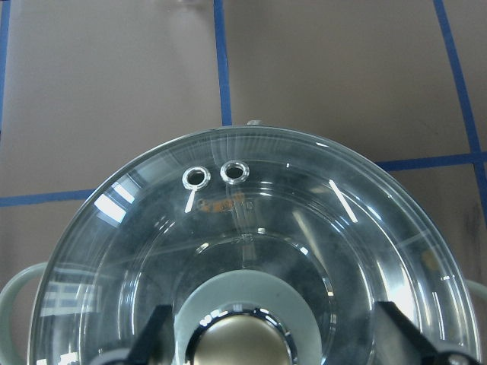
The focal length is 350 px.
> Looking at the image, how far left or right of the fingertips is the lid at <240, 227> (millimeters)?
Left by 16mm.
> To aim straight at the lid at <240, 227>, how far up or down in the end effector's frame should the gripper travel (millimeters)?
Up by 17mm.
> How far does the TCP still need to travel forward to reach the level of the lid at <240, 227> (millimeters)?
99mm.
